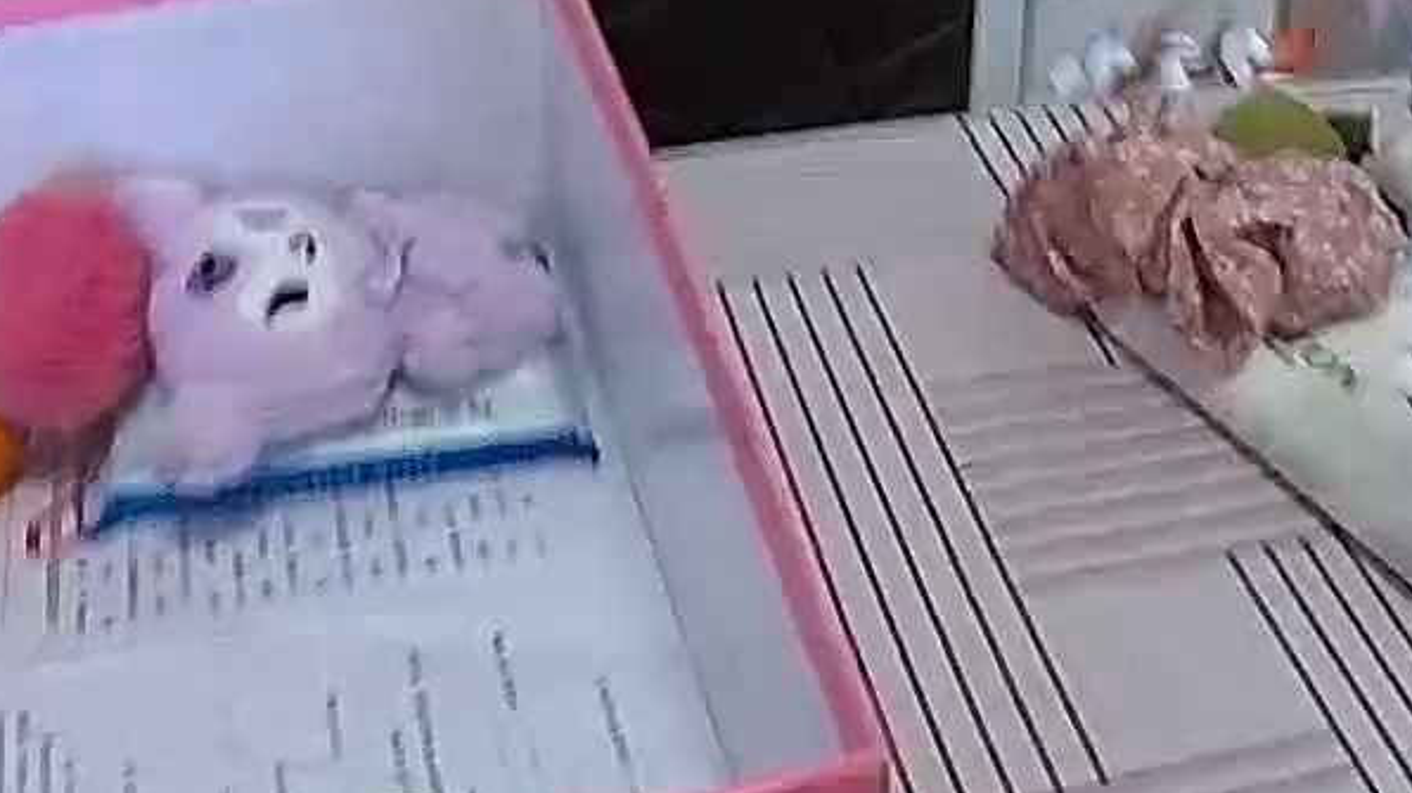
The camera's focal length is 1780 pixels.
**left or right: which way must the blue-white pack shift to be centred horizontally in the frame?
A: right B: left**
A

**When the blue-white pack is moved to the floral cloth seen at (1204, 223), is the motion up or down in the image?
A: down B: up**
B

**To bring the blue-white pack to the red pompom, should the robot move it toward the left or the right side of the image?
A: left B: right**
A

**When the floral cloth seen at (1204, 223) is moved to the red pompom, does it go right or left in the photo?
A: right B: left**
B

**Within the camera frame, is the blue-white pack situated up or down from the purple plush?
A: up B: down**
B

**To get to the purple plush, must the floral cloth seen at (1204, 223) move right or left in the picture?
A: left B: right**
A

**Going by the picture alone, is the blue-white pack up or down from the red pompom? Select one.
A: down B: up**
A

